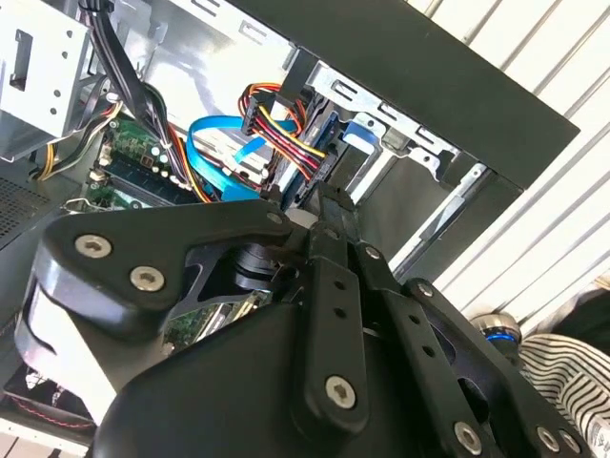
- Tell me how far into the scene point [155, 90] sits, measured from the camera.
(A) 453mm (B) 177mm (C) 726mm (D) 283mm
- (D) 283mm
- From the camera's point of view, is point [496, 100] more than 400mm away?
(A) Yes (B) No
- (B) No
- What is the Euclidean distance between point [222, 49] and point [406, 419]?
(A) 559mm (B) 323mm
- (B) 323mm
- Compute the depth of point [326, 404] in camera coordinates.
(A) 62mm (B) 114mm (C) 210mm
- (A) 62mm
